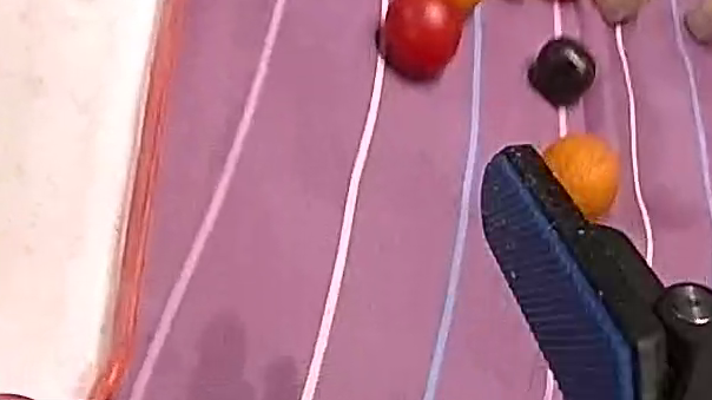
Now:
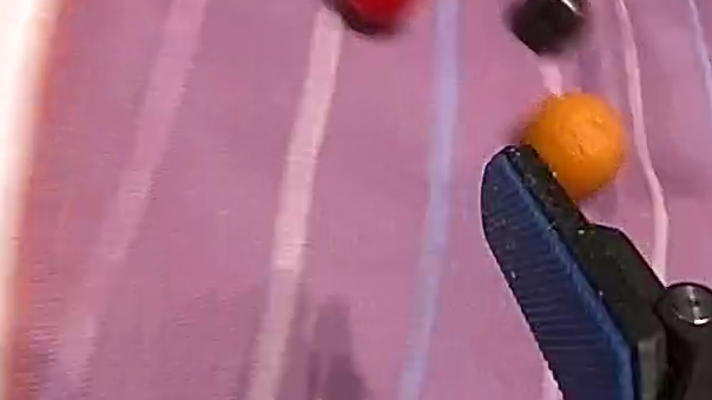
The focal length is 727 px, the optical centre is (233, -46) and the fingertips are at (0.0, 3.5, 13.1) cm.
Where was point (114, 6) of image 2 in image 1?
[199, 49]
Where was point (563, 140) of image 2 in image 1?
[567, 170]
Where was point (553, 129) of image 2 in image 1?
[559, 162]
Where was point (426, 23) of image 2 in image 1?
[458, 74]
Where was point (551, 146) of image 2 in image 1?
[555, 168]
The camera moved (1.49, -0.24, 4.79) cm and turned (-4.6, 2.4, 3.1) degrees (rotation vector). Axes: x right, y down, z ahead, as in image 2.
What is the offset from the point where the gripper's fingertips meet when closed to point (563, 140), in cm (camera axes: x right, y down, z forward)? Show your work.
Same point in image 1: (567, 170)
Lens distortion: too large to triangulate
Depth: about 19.7 cm
Right of the camera: about 9.9 cm
Down from the camera: about 5.6 cm
Offset = (right, down, depth) - fingertips = (9.9, 5.6, 19.7) - (0.0, 3.5, 13.1) = (9.9, 2.1, 6.6) cm
Would closing now pinch that exact spot? no
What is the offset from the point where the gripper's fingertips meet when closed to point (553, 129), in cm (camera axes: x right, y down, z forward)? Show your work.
Same point in image 1: (559, 162)
Lens distortion: too large to triangulate
Depth: about 20.1 cm
Right of the camera: about 9.7 cm
Down from the camera: about 5.3 cm
Offset = (right, down, depth) - fingertips = (9.7, 5.3, 20.1) - (0.0, 3.5, 13.1) = (9.7, 1.8, 7.0) cm
Would closing now pinch that exact spot? no
